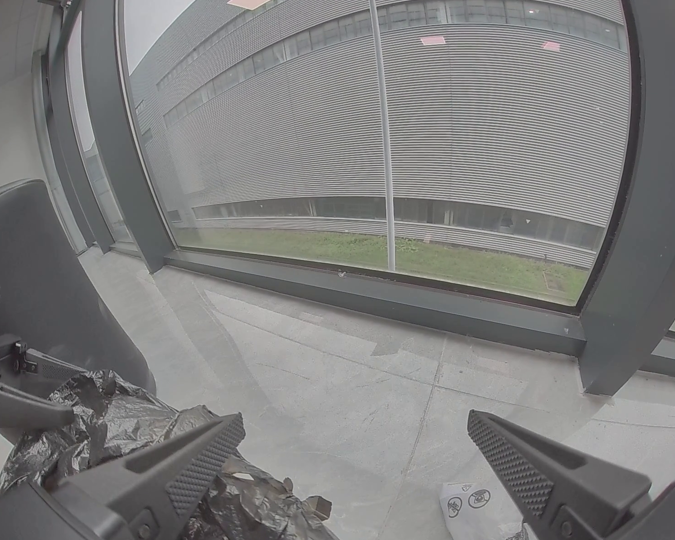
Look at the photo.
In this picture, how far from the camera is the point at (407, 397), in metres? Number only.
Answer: 0.317
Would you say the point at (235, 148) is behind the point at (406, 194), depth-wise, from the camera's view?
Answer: Yes
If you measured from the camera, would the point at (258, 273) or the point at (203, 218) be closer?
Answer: point at (258, 273)
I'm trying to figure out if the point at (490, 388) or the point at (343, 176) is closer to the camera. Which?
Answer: point at (490, 388)
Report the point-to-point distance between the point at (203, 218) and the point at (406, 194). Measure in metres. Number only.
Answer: 0.705
